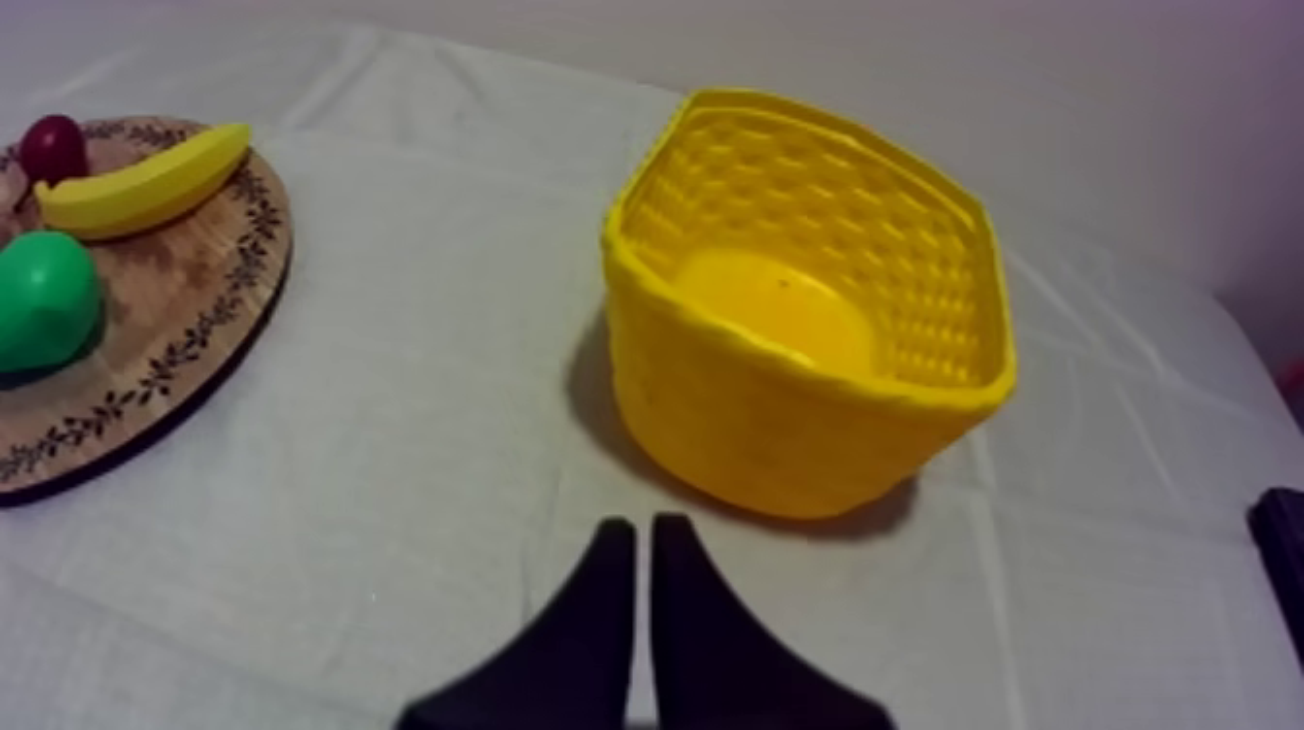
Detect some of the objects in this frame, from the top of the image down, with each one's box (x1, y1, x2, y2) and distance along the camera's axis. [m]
yellow basket: [603, 89, 1015, 518]; 0.445 m
dark red toy fruit: [17, 115, 89, 186]; 0.325 m
round wooden board: [0, 116, 291, 505]; 0.319 m
yellow toy banana: [33, 124, 250, 241]; 0.330 m
green toy fruit: [0, 231, 101, 375]; 0.250 m

